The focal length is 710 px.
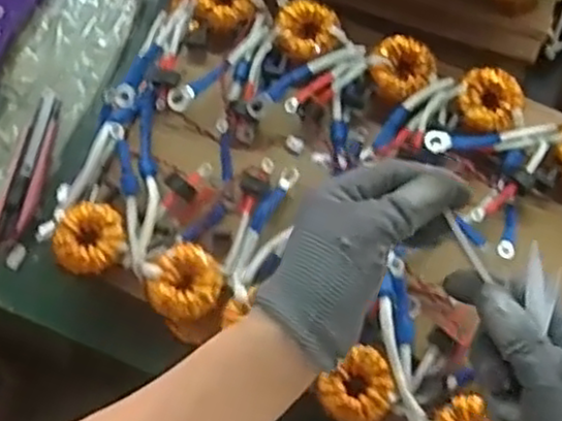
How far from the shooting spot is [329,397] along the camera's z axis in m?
0.53

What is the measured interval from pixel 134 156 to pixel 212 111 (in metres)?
0.08

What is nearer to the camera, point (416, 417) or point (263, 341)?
point (263, 341)

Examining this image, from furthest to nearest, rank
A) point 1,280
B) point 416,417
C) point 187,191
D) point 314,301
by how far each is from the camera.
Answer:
point 1,280
point 187,191
point 416,417
point 314,301

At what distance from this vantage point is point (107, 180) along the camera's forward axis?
635 millimetres

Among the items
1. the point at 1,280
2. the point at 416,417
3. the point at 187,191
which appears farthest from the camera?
the point at 1,280

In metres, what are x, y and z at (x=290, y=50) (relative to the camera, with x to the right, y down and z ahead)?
(0.009, -0.139, 0.611)

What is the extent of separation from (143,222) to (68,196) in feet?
0.24

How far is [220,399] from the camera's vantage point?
0.38 meters

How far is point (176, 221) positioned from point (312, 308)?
266mm

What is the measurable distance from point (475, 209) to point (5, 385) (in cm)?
63.2

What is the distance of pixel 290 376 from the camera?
0.38 meters

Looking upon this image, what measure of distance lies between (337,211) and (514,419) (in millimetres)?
148

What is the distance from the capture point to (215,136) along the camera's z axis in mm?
624

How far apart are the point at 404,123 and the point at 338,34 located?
0.332 feet

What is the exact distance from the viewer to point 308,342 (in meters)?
0.37

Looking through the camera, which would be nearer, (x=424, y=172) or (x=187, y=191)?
(x=424, y=172)

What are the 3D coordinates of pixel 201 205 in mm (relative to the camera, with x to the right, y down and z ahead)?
(-66, -5, 613)

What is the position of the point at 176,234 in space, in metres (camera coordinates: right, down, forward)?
(-0.087, 0.019, 0.611)

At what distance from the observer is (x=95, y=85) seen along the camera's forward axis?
0.72 metres

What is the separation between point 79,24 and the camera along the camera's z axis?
0.74m

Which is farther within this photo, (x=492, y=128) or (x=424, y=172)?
(x=492, y=128)

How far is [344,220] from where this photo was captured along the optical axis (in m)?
0.37
